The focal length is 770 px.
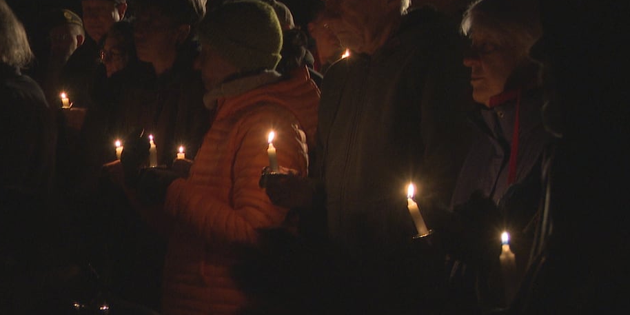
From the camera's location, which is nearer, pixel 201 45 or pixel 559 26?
pixel 559 26

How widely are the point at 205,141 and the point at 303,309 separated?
1.87 metres

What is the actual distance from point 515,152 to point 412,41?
750 mm

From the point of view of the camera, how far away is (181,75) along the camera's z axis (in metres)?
4.38

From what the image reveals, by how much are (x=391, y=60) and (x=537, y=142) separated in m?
0.83

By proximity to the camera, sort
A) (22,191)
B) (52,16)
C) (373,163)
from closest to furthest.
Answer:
1. (373,163)
2. (22,191)
3. (52,16)

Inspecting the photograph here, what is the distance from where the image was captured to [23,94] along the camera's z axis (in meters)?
3.79

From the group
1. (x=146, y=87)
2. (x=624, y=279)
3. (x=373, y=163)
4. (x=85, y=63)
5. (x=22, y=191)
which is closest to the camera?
(x=624, y=279)

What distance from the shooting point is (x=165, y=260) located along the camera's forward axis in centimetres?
375

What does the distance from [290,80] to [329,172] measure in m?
0.48

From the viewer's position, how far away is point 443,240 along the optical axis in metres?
2.35

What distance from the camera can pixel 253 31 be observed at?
3471 mm

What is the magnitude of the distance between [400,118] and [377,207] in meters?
0.36

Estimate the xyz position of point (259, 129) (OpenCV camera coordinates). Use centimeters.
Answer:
(-24, -12, 328)

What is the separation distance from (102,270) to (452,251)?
2705mm

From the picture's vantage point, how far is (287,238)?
2.29 meters

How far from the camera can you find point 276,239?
230cm

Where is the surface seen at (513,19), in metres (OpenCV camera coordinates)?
(0.69, -0.48, 2.72)

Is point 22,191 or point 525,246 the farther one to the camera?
point 22,191

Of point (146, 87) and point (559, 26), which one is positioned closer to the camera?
point (559, 26)

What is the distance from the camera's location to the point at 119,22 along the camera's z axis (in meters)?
5.03

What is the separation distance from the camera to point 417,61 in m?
3.06

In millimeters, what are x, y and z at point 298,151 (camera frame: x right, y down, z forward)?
(-73, -24, 3336)
